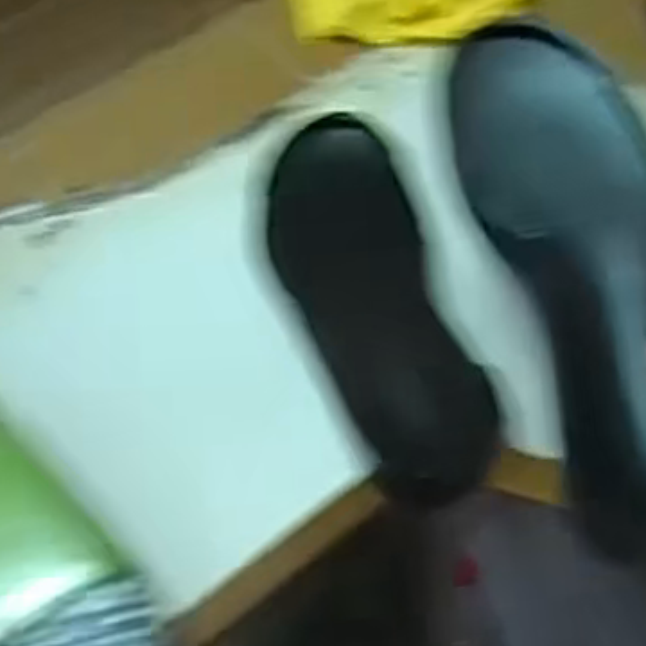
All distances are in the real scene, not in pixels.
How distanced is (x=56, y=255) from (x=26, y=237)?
25 mm

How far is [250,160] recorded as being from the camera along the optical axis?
0.66 m

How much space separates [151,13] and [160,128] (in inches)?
3.76

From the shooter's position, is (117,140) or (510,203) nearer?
(510,203)

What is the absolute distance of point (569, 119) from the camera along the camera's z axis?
0.51 meters

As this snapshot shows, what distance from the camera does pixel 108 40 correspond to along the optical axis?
73.6cm

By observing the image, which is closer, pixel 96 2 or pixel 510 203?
pixel 510 203

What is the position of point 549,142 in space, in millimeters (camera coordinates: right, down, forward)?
(99, -79, 510)

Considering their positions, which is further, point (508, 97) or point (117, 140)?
point (117, 140)

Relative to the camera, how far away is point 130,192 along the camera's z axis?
0.66 meters

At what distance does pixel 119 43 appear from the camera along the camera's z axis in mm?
739

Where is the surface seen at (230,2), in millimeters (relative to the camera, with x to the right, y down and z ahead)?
(-60, -207, 762)

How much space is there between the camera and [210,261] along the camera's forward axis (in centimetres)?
61.2

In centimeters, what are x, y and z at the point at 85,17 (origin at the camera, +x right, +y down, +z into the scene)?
(-14.6, -18.7, 72.3)

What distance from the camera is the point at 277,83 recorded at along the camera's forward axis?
702mm

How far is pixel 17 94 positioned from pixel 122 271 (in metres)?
0.17

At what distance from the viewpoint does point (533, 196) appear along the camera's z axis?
1.662 feet

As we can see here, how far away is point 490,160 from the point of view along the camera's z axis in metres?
0.52

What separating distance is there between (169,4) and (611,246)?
38.2 cm

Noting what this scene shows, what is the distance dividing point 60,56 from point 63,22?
0.80 inches

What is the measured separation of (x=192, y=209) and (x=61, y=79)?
0.15 metres
